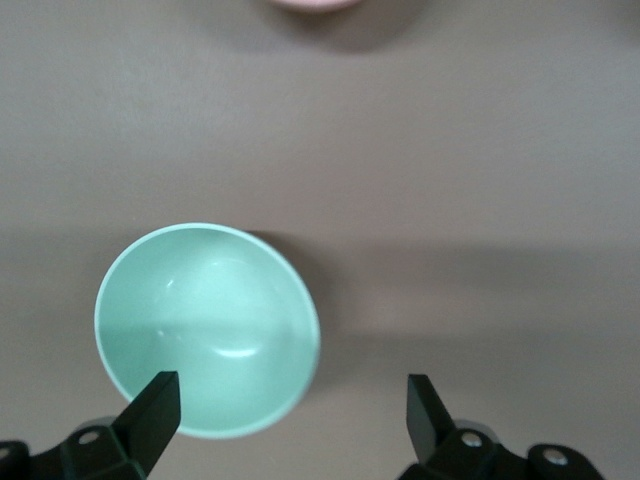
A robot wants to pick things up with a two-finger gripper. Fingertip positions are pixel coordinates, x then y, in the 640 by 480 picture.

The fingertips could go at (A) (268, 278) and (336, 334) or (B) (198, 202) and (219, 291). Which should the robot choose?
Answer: B

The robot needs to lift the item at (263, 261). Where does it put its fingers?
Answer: [[229, 329], [331, 394]]

